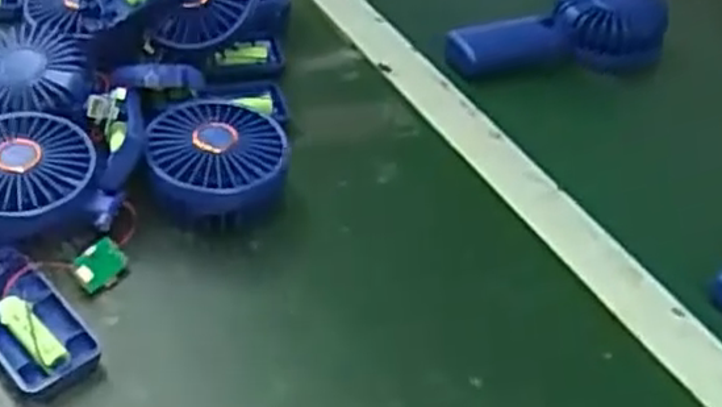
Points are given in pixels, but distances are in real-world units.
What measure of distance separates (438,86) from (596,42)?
14.5 centimetres

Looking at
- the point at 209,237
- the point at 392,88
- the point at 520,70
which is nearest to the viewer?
the point at 209,237

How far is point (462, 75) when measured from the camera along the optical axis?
692mm

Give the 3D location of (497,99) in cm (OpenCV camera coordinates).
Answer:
(10.9, -8.5, 71.2)

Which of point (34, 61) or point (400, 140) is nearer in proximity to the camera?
point (34, 61)

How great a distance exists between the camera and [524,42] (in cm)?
68.6

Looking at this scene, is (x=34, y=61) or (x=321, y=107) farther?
(x=321, y=107)

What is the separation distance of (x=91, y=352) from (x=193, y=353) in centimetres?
5.3

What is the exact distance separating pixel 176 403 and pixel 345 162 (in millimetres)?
214

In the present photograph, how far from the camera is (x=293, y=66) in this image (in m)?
0.642

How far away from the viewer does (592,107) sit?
72.9 cm

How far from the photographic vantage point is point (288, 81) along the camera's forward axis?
636mm

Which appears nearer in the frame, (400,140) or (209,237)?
(209,237)

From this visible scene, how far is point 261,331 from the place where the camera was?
1.505 feet

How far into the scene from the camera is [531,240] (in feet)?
1.796

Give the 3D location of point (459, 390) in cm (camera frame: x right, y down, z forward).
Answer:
(4.8, 9.5, 45.5)

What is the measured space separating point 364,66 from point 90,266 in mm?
282

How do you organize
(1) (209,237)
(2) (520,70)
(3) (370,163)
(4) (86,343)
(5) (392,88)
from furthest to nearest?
(2) (520,70) → (5) (392,88) → (3) (370,163) → (1) (209,237) → (4) (86,343)

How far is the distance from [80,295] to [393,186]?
8.42 inches

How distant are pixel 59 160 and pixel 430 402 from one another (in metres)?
0.250

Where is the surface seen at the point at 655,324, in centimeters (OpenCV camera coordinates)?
(15.8, 6.5, 50.2)

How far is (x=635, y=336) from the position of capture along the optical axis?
19.36 inches

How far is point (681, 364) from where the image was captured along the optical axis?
48.3 cm
